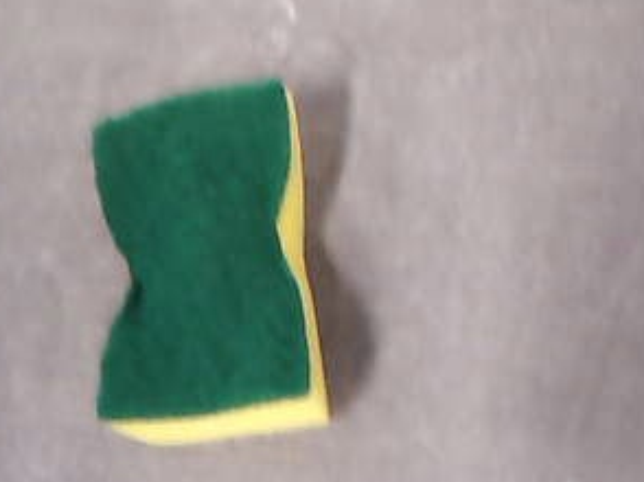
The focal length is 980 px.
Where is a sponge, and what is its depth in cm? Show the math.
Position in the image: (213, 358)
Endpoints: (180, 97), (216, 439)
Size in the image = √((216 − 180)² + (439 − 97)²) = 344 px
Physical size ≈ 10.6 cm
Distance from the camera = focal length × physical size ÷ size in the image = 980 × 10.6 ÷ 344 = 30.2 cm
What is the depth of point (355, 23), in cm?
32.8
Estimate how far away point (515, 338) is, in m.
0.281
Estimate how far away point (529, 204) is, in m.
0.289
